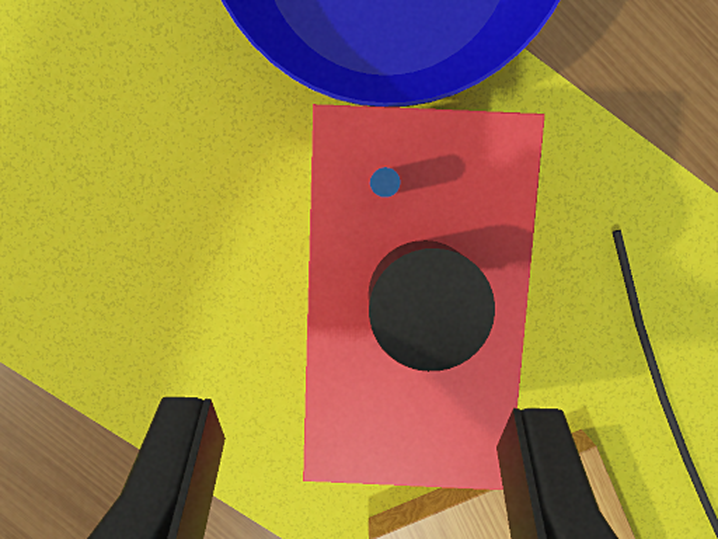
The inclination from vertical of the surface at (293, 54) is 38 deg.
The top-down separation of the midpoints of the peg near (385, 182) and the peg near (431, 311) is 3.6 cm.
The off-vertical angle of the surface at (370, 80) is 45 deg.
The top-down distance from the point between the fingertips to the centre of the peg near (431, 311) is 2.7 cm.
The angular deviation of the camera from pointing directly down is 9 deg.
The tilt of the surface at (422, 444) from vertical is 90 deg.
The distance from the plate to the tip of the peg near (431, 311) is 2.1 cm.
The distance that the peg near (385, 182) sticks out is 1.9 cm.
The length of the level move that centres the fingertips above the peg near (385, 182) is 5.4 cm.
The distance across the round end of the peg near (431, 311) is 3.4 cm.
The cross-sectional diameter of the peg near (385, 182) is 0.8 cm.
